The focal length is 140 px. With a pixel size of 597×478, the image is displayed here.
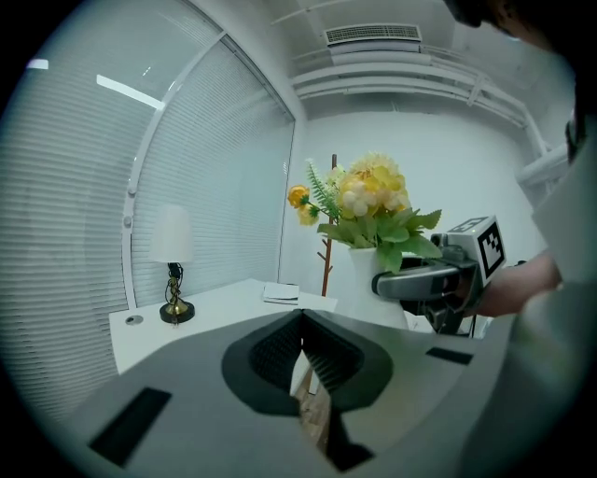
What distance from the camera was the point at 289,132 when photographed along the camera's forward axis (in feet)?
4.042

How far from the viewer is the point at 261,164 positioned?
94.3cm

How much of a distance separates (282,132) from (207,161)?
33.99 inches

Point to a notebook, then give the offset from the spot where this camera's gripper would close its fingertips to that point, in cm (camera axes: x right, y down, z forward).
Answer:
(281, 292), offset (-8.9, 18.9, 49.5)

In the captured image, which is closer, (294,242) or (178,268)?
(178,268)

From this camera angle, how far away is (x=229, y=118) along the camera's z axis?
62.3cm

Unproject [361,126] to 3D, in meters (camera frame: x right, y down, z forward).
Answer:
(0.693, -1.252, 1.249)

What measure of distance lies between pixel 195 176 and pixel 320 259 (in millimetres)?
1185

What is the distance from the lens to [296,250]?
4.788 ft

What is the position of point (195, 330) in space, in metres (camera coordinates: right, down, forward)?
(-0.318, 0.284, 0.328)

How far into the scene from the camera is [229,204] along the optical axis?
2.441 ft

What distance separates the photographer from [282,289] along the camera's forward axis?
0.620m

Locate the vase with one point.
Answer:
(365, 272)

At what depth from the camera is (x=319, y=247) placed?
4.504ft

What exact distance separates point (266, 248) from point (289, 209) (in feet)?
1.506

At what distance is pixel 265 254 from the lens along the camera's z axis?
42.63 inches

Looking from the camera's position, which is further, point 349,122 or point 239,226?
point 349,122

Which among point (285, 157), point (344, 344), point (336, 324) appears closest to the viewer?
point (344, 344)

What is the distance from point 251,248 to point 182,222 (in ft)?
1.964
